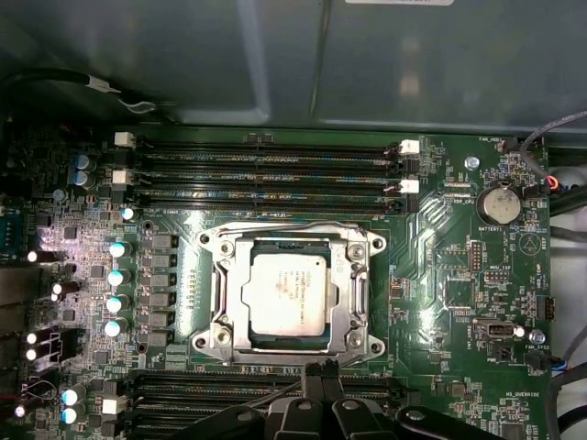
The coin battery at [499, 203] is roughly 0.023 meters across.
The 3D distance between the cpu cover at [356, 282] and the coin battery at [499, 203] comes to 0.088 meters.
